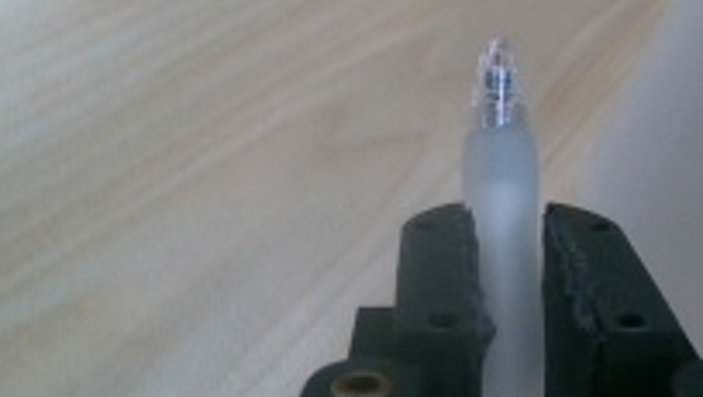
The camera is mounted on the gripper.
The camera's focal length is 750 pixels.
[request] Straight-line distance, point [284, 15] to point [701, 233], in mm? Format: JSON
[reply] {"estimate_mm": 126}
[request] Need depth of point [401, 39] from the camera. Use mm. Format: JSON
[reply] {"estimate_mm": 215}
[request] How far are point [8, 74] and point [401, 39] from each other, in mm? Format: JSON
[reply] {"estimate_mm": 101}
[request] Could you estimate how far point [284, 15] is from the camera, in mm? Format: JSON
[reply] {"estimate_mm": 214}
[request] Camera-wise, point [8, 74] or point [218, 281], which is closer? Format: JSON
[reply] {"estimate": "point [218, 281]"}
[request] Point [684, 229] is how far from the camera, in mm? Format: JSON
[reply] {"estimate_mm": 150}
